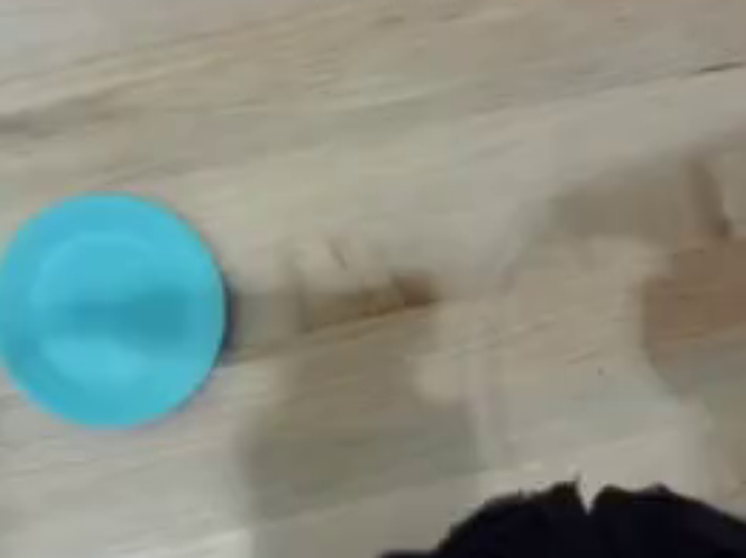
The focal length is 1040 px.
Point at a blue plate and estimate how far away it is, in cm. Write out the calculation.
Location: (109, 291)
Edges: (108, 195), (108, 425)
Span in the image = 425 − 195 = 230 px
Actual span ≈ 11.5 cm
Depth = focal length × actual span ÷ span in the image = 1040 × 11.5 ÷ 230 = 52.0 cm
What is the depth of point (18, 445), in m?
0.52
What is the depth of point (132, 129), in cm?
52.2
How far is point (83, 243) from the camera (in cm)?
51.7
